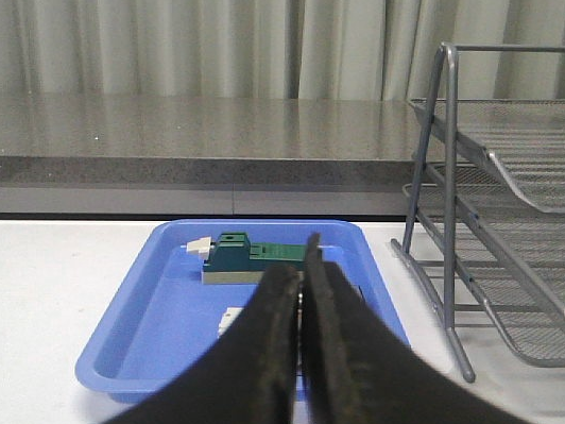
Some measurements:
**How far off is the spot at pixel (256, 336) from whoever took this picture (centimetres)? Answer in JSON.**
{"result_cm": 8.5}

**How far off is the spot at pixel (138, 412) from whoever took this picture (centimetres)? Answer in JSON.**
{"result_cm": 6.5}

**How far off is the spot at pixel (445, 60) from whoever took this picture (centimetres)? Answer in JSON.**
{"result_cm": 47.7}

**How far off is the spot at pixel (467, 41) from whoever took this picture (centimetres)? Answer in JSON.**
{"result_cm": 124.5}

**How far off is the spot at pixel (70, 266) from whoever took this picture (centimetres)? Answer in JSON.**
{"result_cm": 63.4}

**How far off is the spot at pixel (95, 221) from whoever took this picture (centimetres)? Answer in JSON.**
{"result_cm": 76.3}

